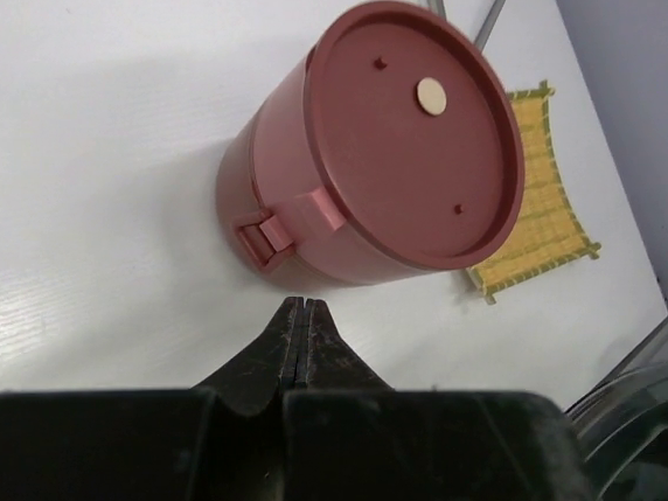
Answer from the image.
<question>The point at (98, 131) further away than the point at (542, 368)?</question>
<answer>no</answer>
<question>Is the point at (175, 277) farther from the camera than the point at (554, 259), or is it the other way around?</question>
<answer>point at (554, 259)</answer>
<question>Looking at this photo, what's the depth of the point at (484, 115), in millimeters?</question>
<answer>274</answer>
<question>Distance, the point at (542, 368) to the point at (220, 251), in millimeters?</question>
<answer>375</answer>
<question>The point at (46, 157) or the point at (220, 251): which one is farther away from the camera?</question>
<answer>point at (220, 251)</answer>
